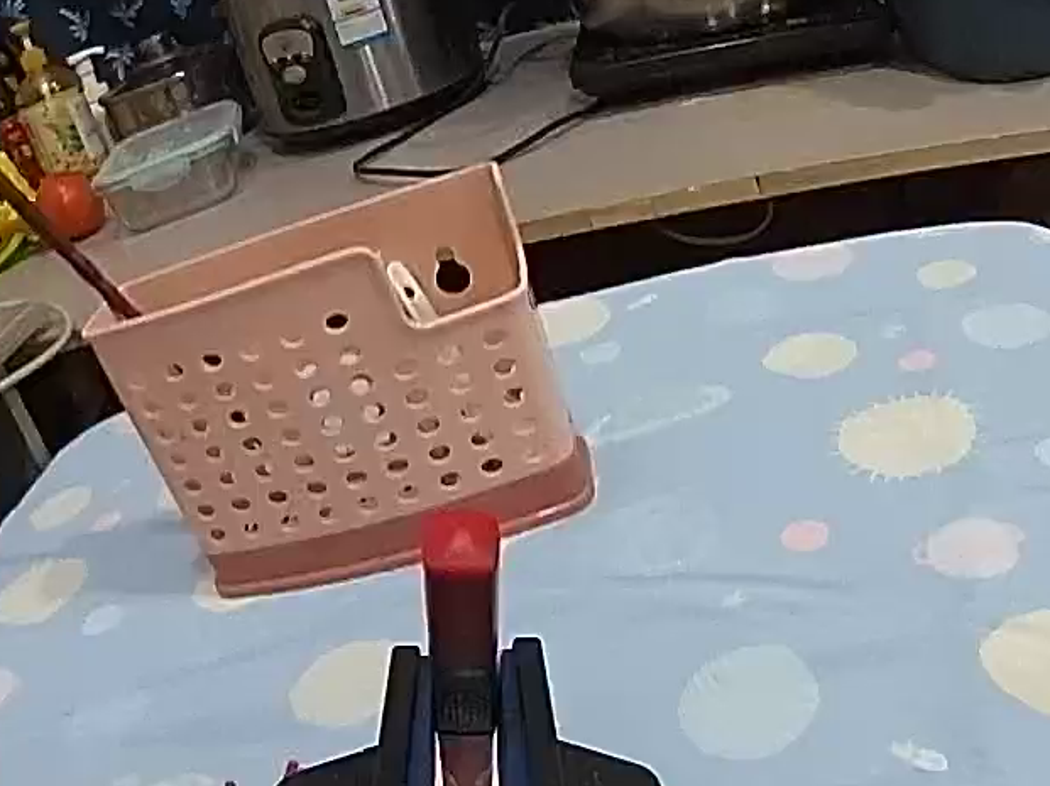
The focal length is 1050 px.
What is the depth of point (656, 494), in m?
0.45
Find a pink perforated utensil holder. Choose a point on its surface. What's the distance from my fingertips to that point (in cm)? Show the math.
Where the fingertips would meet: at (477, 711), depth ≈ 12.9 cm
Pink perforated utensil holder: at (306, 420), depth ≈ 43.8 cm
Forward = object depth - fingertip depth = 43.8 - 12.9 = 30.9 cm
Right of the fingertips ≈ -6.9 cm
Down from the fingertips ≈ -3.8 cm
Total distance = √(forward² + right² + down²) = √(30.9² + (-6.9)² + (-3.8)²) = 31.9 cm
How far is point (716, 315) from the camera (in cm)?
57.6
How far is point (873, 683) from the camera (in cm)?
32.2
